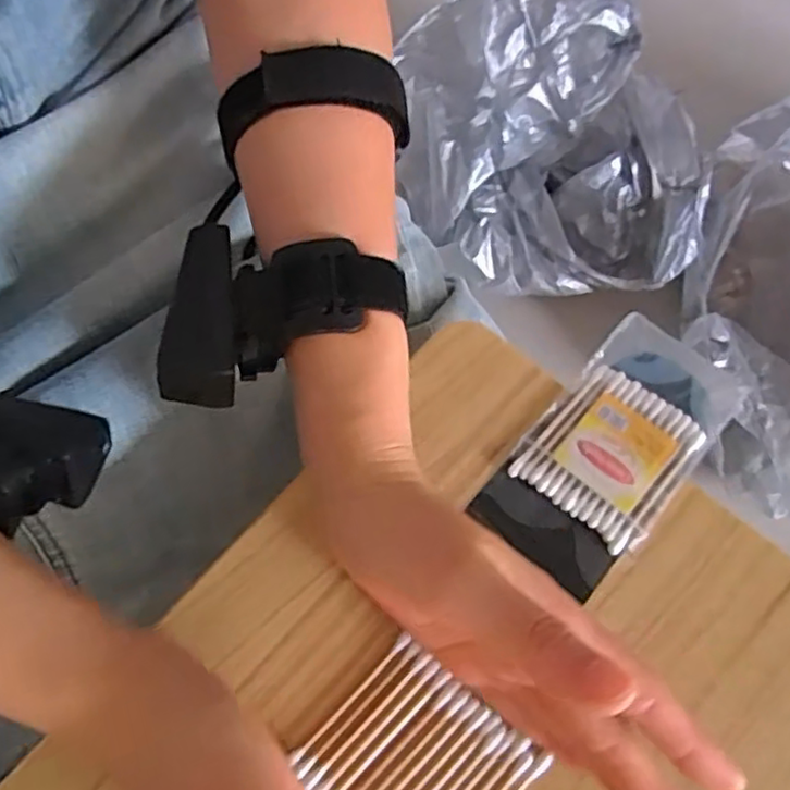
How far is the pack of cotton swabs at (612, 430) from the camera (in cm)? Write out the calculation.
Endpoints: (690, 348), (562, 510)
Real size ≈ 9.4 cm
Apparent size = √((690 - 562)² + (510 - 348)²) = 206 px
Focal length ≈ 730 px
Depth = focal length · real size / apparent size = 730 · 9.4 / 206 = 33.3 cm
